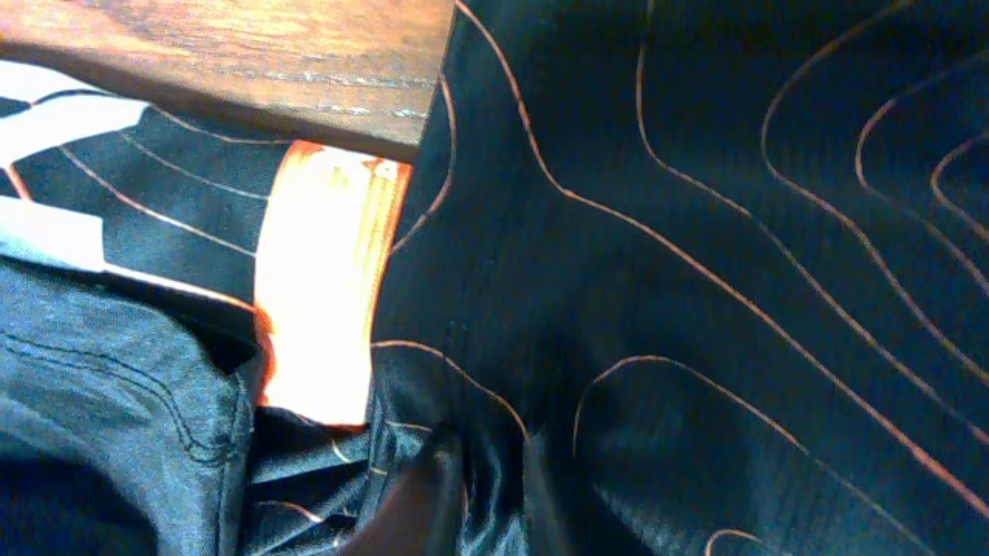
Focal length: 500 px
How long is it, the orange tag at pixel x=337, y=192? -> It's about 5.4 centimetres long.
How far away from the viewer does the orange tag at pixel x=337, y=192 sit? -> 9.5 centimetres or so.
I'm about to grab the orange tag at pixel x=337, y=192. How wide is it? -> I'd say 2.3 centimetres.
